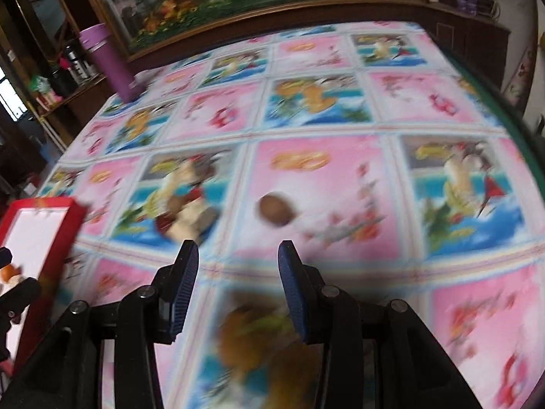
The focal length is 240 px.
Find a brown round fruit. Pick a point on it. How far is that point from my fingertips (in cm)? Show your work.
Where the fingertips would meet: at (239, 249), depth ≈ 12.9 cm
Brown round fruit: at (275, 210), depth ≈ 18.3 cm
Forward = object depth - fingertip depth = 18.3 - 12.9 = 5.4 cm
Right of the fingertips ≈ 2.9 cm
Down from the fingertips ≈ -1.6 cm
Total distance = √(forward² + right² + down²) = √(5.4² + 2.9² + (-1.6)²) = 6.3 cm
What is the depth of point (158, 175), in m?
0.264
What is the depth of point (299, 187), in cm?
19.1
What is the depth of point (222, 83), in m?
0.377
